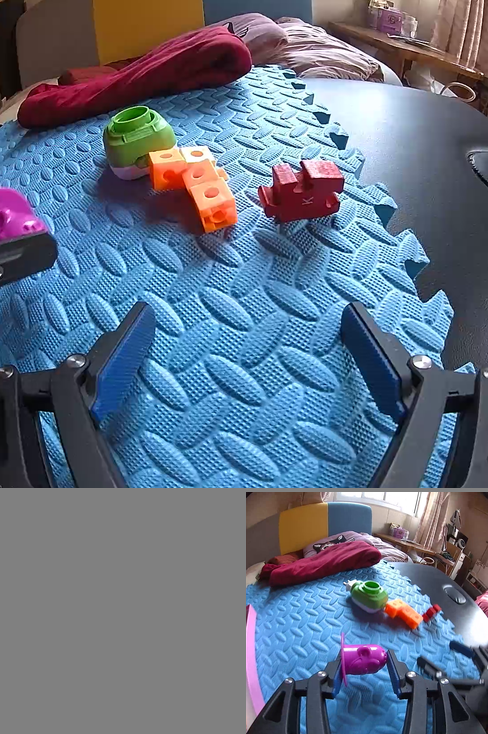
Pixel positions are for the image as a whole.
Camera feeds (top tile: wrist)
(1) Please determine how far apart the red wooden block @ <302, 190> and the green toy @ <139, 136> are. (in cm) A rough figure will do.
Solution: 11 cm
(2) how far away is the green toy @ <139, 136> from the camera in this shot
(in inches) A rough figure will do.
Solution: 6 in
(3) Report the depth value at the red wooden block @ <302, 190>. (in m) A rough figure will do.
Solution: 0.14 m
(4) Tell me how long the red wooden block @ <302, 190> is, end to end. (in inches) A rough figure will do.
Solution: 2 in
